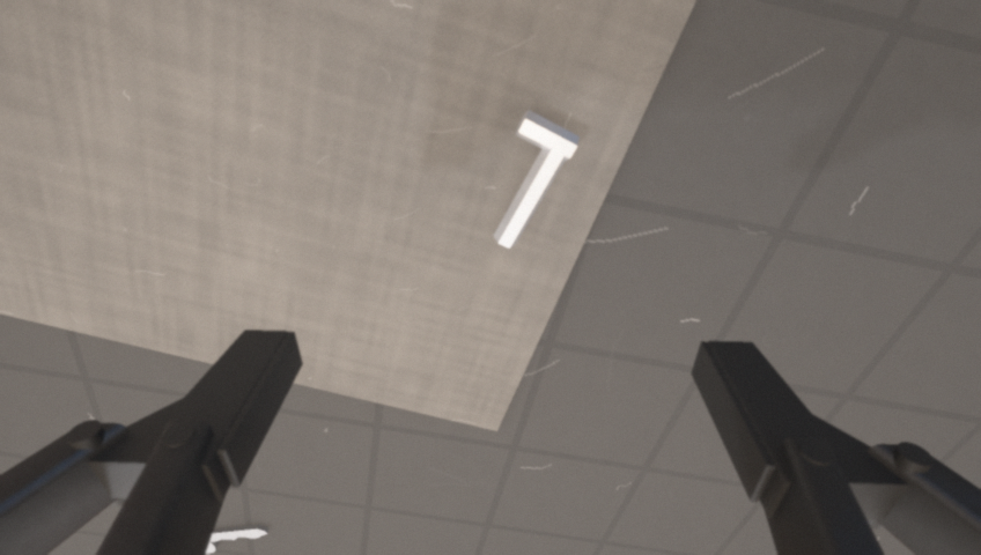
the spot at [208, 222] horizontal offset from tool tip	left 88 mm
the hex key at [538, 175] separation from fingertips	52 mm
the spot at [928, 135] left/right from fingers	right 115 mm
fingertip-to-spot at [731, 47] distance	95 mm
